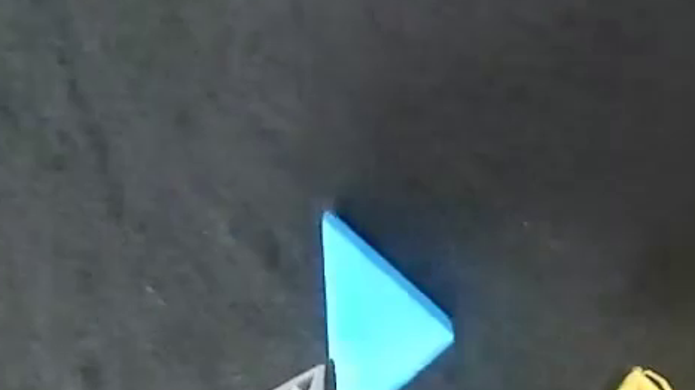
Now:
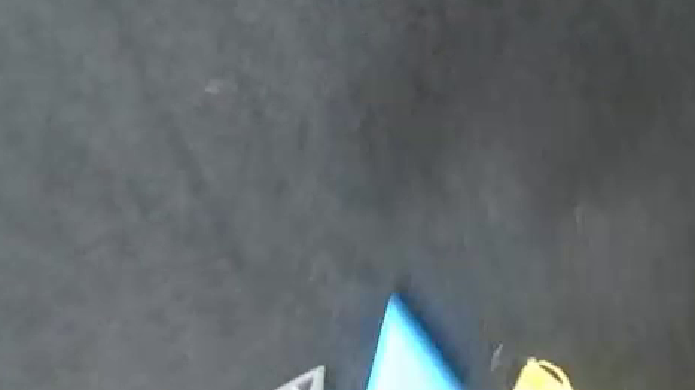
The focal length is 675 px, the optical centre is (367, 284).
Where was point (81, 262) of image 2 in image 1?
out of view
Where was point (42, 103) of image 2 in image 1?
out of view
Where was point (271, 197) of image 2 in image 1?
[174, 127]
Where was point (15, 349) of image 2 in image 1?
out of view
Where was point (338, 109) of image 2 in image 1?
[277, 34]
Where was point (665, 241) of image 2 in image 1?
[627, 280]
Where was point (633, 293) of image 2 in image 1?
[578, 332]
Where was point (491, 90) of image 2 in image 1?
[468, 55]
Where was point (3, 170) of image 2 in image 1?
out of view
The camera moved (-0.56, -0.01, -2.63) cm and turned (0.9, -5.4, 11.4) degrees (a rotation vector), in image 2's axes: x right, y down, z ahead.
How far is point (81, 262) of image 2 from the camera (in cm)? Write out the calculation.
In image 1: out of view, so can't triangulate
Depth ~ 15.1 cm
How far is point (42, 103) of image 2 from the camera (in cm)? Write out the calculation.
In image 1: out of view, so can't triangulate
Depth ~ 13.5 cm
